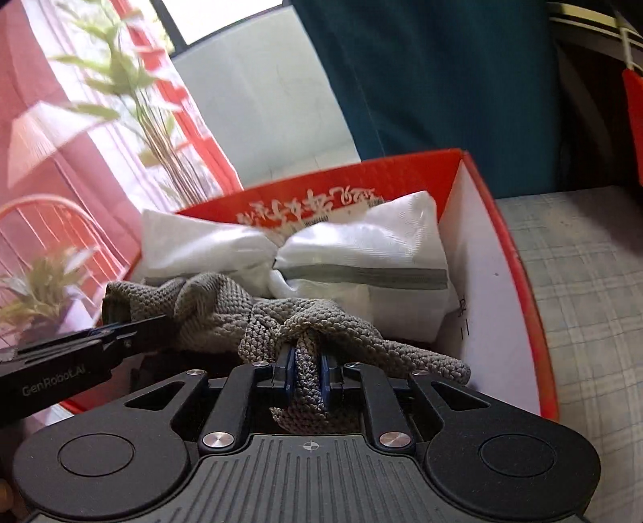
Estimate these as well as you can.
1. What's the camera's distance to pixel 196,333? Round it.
0.16 m
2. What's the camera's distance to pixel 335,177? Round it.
0.23 m
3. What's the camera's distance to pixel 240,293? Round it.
0.17 m
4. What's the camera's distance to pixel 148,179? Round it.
0.65 m
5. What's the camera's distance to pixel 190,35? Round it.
1.32 m
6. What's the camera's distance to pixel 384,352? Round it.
0.12 m
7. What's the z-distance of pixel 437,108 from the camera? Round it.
0.28 m
